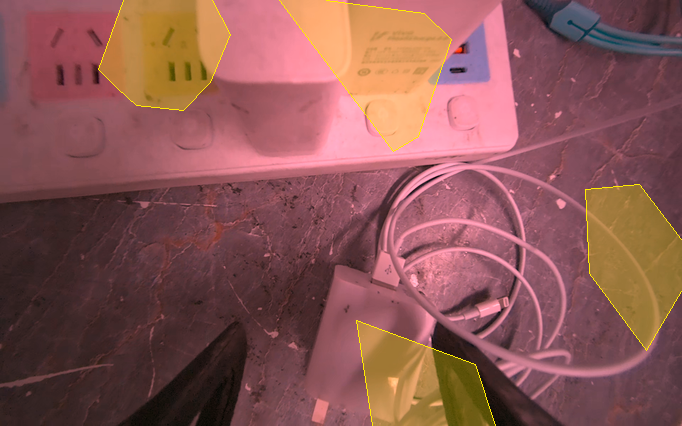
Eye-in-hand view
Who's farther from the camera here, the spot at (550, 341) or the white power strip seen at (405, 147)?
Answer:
spot at (550, 341)
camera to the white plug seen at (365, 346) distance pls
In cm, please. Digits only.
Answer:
10.8
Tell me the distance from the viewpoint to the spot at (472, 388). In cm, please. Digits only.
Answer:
6.7
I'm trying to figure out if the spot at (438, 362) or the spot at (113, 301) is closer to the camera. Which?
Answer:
spot at (438, 362)
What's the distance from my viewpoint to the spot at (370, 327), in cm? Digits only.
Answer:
10.8
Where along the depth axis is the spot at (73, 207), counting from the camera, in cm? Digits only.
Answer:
12.1
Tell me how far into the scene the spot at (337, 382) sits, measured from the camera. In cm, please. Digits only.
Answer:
10.9
